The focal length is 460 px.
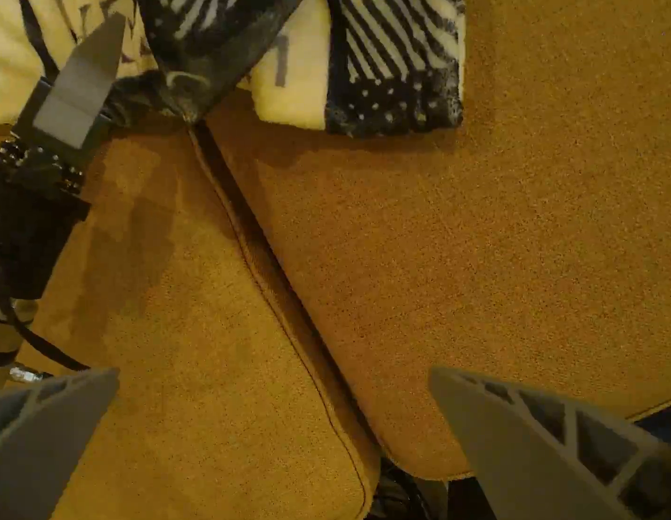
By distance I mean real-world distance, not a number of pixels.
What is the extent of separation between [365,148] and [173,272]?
0.545ft

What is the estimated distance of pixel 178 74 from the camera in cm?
21.0

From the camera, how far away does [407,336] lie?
29.4 cm

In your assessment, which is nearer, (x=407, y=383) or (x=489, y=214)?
(x=489, y=214)

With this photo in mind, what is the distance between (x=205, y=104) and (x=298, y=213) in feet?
0.310

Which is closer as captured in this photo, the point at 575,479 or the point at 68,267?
the point at 575,479

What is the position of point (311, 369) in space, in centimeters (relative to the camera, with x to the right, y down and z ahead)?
(-1.7, 8.2, 34.5)

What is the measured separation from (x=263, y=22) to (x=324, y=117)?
5.8 centimetres

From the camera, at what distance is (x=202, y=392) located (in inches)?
13.26

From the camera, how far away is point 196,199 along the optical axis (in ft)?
1.080

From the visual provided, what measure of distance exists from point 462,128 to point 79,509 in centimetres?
44.1

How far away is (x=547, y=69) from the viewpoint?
23.7 cm

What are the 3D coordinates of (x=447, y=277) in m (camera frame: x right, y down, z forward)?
(0.066, 0.010, 0.276)

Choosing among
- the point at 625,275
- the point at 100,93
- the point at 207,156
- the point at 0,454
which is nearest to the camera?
the point at 0,454

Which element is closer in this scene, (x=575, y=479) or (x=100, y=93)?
(x=575, y=479)

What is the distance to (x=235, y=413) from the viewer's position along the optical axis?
339 mm

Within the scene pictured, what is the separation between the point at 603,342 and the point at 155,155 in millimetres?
319

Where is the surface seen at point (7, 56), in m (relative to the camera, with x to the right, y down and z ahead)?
(-0.236, -0.150, 0.284)

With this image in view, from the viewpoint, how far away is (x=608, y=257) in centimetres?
25.3

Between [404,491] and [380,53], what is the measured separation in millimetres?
867

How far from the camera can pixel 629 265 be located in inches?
9.92

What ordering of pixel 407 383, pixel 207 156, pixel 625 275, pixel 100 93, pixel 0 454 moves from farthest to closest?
pixel 207 156
pixel 407 383
pixel 625 275
pixel 100 93
pixel 0 454

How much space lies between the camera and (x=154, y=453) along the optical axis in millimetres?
346
